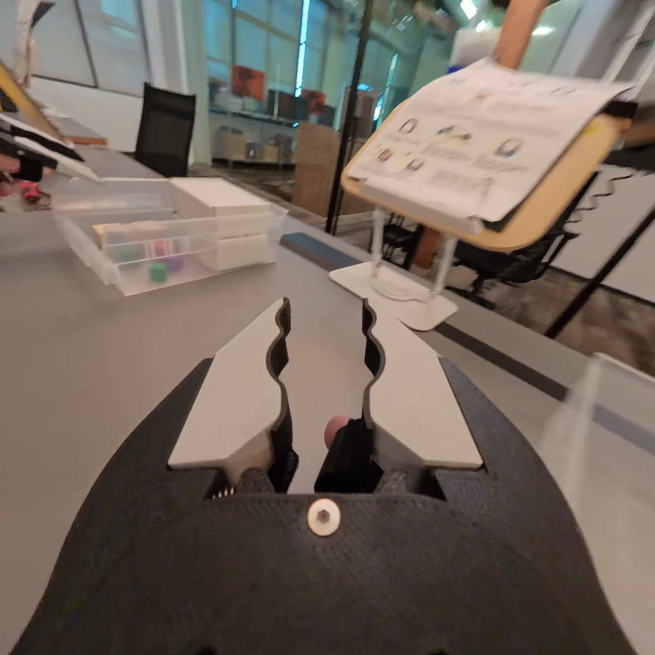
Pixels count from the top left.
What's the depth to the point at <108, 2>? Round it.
3.4 meters from the camera.
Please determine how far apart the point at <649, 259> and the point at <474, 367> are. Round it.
It comes to 4.5 meters.
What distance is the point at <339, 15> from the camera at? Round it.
Roughly 4.8 meters from the viewpoint.
